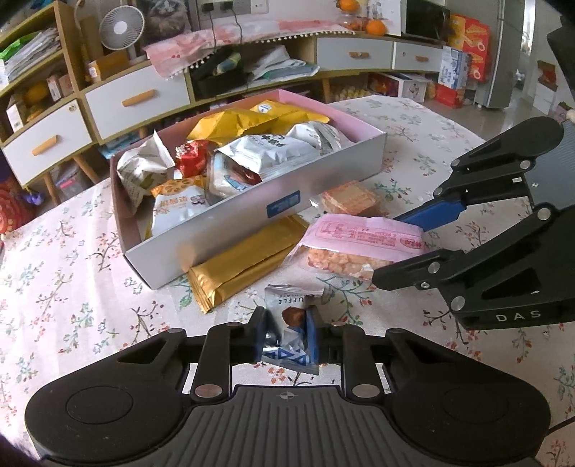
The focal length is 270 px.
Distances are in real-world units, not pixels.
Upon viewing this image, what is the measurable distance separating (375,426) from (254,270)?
5.89 inches

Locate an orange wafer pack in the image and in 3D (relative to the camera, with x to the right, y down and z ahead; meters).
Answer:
(350,198), at (0.050, -0.040, 0.208)

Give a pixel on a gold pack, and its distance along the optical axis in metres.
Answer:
(248, 259), 0.191 metres

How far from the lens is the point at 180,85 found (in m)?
0.765

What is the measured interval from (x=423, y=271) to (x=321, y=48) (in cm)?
114.7

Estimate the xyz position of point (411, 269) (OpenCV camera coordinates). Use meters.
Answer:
(0.066, 0.012, 0.132)

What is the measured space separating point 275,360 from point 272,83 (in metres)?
1.042

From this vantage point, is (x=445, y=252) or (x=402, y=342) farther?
(x=445, y=252)

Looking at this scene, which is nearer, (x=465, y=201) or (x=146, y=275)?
(x=465, y=201)

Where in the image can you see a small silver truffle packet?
[291,323]

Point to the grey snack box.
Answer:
(252, 212)

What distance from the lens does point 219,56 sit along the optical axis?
0.749 m

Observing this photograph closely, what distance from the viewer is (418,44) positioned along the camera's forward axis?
1.020 meters

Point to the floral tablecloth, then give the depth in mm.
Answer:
(72, 287), 193 mm

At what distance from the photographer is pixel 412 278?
0.134m

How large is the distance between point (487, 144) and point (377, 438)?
0.176 metres

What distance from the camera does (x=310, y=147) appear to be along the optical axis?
0.214 meters

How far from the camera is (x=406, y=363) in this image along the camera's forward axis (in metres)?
0.068

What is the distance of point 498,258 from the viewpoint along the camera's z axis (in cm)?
8.8

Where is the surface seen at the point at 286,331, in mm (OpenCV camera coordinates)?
(-1, 46, 145)

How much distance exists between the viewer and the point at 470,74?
45.07 inches
